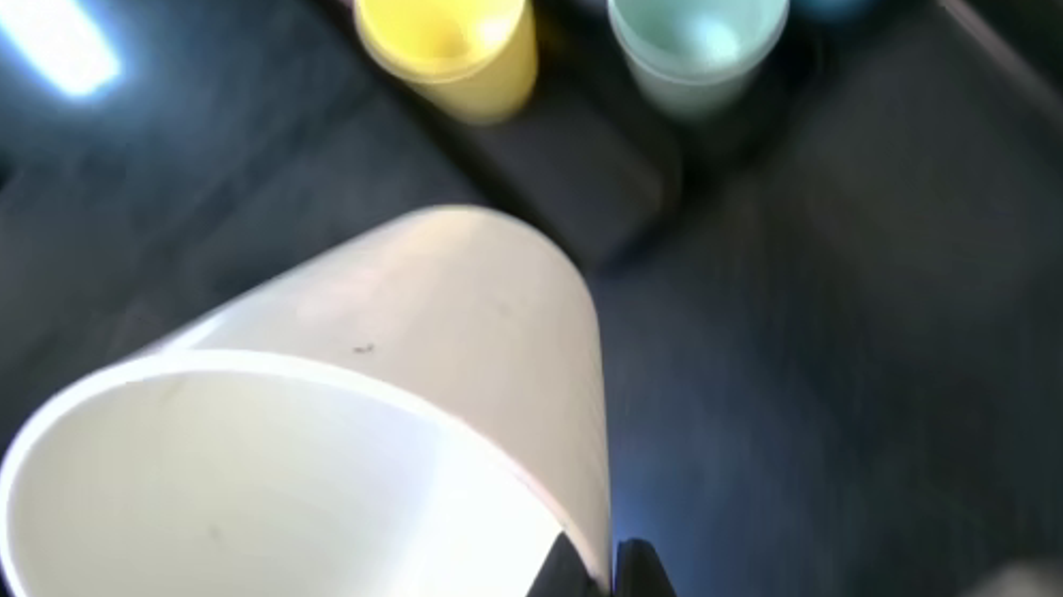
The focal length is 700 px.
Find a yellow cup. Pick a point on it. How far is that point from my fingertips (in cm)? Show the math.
Where the fingertips would meet: pixel (603, 576), depth ≈ 9.7 cm
Yellow cup: pixel (440, 1), depth ≈ 32.9 cm
Forward = object depth - fingertip depth = 32.9 - 9.7 = 23.2 cm
Right of the fingertips ≈ -7.6 cm
Down from the fingertips ≈ -18.9 cm
Straight-line distance = sqrt(forward^2 + right^2 + down^2) = sqrt(23.2^2 + (-7.6)^2 + (-18.9)^2) = 30.9 cm
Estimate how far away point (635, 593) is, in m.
0.079
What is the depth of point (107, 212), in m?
0.398
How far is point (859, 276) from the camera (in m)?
0.350
